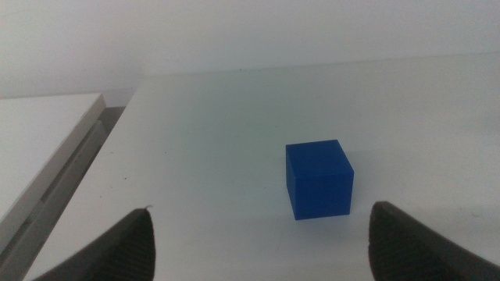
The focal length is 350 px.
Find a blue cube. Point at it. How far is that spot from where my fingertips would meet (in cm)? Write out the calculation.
Where the fingertips would meet: pixel (261, 232), depth ≈ 11.9 cm
Blue cube: pixel (320, 172), depth ≈ 29.2 cm
Ahead = object depth − fingertip depth = 29.2 − 11.9 = 17.3 cm
Right of the fingertips ≈ 5.5 cm
Down from the fingertips ≈ -0.5 cm
Distance = √(ahead² + right² + down²) = √(17.3² + 5.5² + (-0.5)²) = 18.2 cm
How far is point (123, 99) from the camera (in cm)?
64.7
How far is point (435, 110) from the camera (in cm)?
45.5
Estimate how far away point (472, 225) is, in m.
0.300
